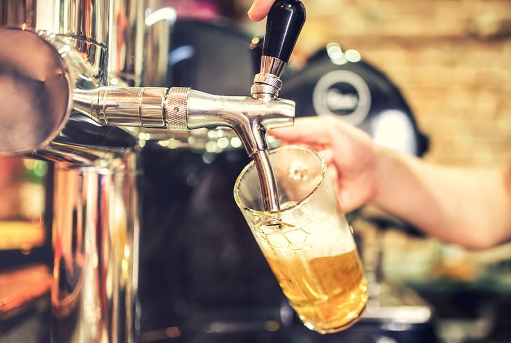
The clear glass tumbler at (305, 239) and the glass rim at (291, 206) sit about 42 millimeters from each other.
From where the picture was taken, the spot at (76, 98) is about 482 millimeters away.
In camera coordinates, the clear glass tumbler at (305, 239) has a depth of 564 millimeters.
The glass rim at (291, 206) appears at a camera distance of 534 millimeters.
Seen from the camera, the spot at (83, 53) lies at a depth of 497 millimeters.
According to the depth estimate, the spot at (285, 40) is 521 millimeters from the camera.
